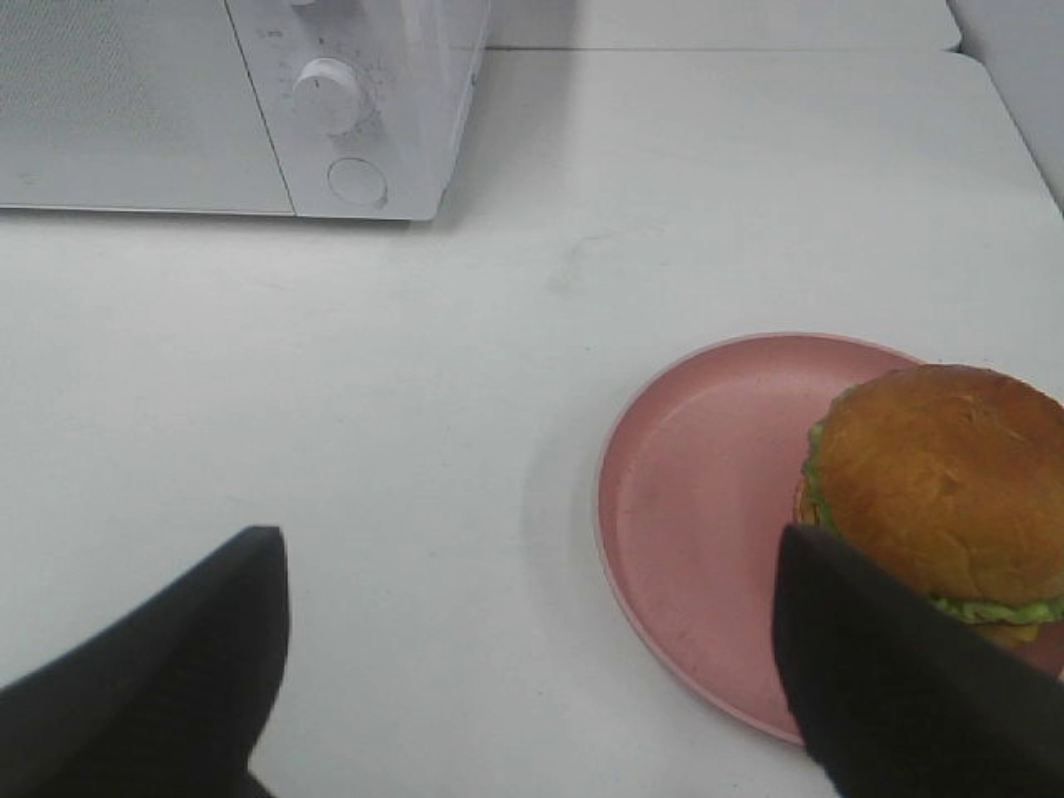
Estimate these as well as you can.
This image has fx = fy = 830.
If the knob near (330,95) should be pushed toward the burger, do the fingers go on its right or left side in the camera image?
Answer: left
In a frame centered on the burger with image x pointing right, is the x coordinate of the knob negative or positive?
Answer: negative
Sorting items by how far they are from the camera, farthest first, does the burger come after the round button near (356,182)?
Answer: yes
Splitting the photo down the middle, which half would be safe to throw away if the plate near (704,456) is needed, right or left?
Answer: left
